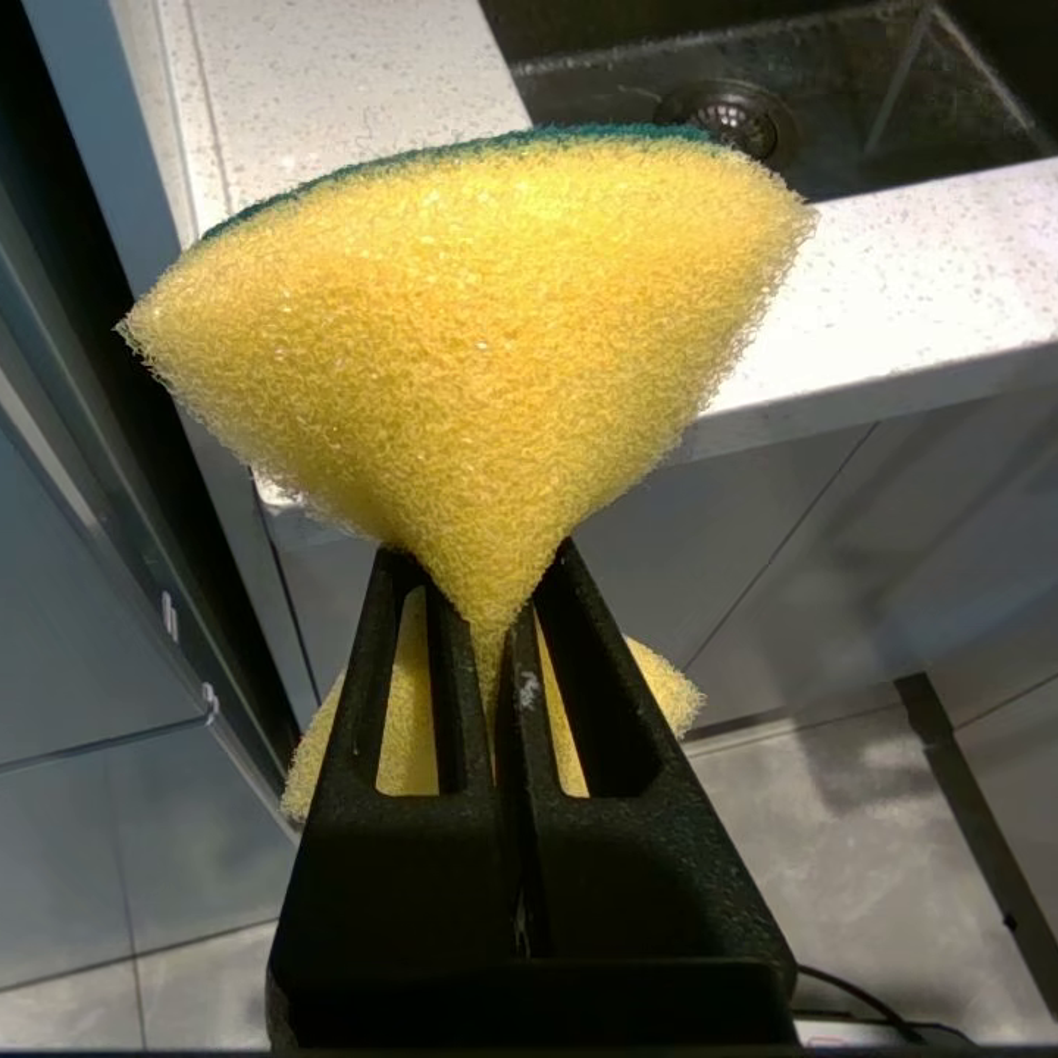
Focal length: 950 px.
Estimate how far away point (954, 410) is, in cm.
46.1
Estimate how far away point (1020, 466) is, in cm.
54.6
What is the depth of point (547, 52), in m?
0.81
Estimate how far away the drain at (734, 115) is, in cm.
80.2
